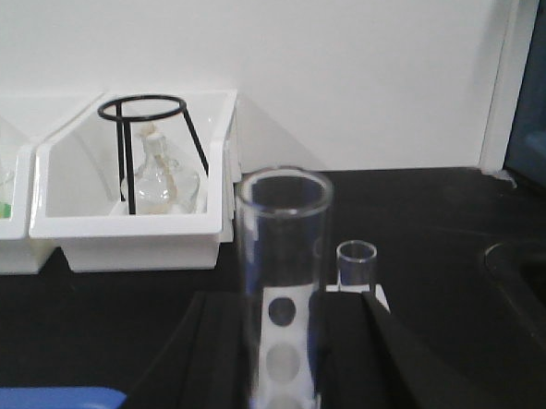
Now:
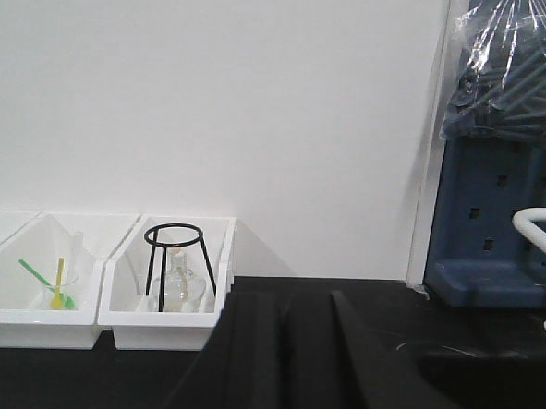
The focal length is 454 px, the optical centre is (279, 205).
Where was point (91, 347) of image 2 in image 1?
[35, 271]
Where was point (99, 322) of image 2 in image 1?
[32, 234]
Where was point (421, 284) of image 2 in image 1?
[502, 169]
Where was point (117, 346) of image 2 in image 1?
[73, 268]
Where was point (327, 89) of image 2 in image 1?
out of view
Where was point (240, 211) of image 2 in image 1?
[243, 80]
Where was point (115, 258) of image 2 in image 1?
[52, 142]
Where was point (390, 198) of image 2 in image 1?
[460, 44]
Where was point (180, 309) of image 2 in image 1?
[165, 215]
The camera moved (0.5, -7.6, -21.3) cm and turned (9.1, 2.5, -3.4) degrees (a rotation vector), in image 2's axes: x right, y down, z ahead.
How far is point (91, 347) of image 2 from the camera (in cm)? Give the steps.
Match in image 1: (35, 271)
Lens distortion: small
Without the rotation = (35, 271) rotated by (-9.1, -2.5, 3.4) degrees = (-6, 333)
Disparity in x = -6 - 91 = -97 px
Pixels from centre = -6 - 279 = -285 px
Depth = (focal length × move right - pixels from centre × move ahead) / disparity = (454 × 0.5 - (-285) × (-21.3)) / (-97) = (227 - 6070.5) / (-97) = -5843.5 / (-97) = 60.2 cm
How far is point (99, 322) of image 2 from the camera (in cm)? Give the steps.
Match in image 1: (32, 234)
Lens distortion: small
Without the rotation = (32, 234) rotated by (-9.1, -2.5, 3.4) degrees = (-3, 293)
Disparity in x = -3 - 99 = -102 px
Pixels from centre = -3 - 279 = -282 px
Depth = (focal length × move right - pixels from centre × move ahead) / disparity = (454 × 0.5 - (-282) × (-21.3)) / (-102) = (227 - 6006.6) / (-102) = -5779.6 / (-102) = 56.7 cm
